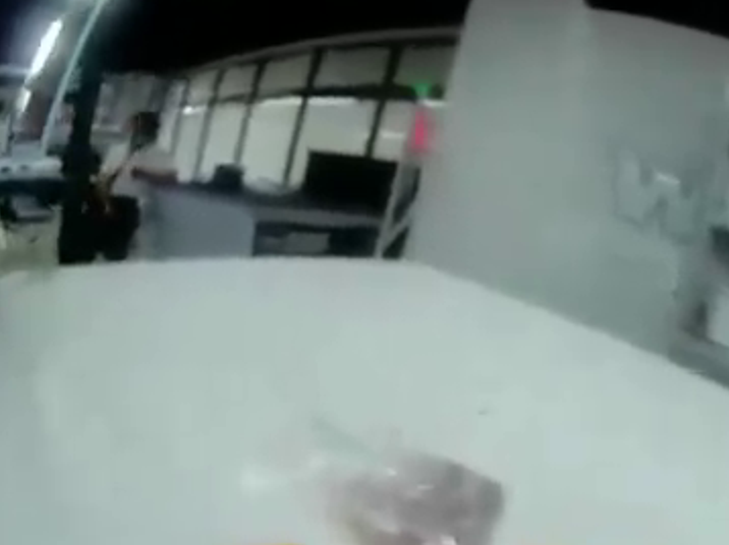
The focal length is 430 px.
the point at (589,173) range from camera (m): 2.30
the bag at pixel (414,513) range from camera (m): 0.18
the point at (222,175) range from camera (m): 2.43
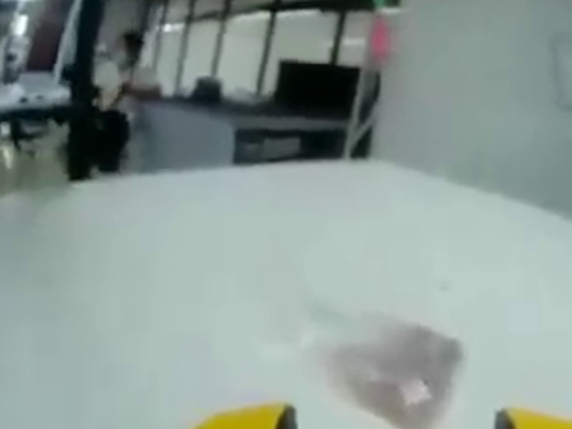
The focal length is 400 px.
the white table at pixel (96,364) range from camera (m): 0.21
the point at (537,197) range from camera (m): 2.18
the point at (535,49) range from camera (m): 2.04
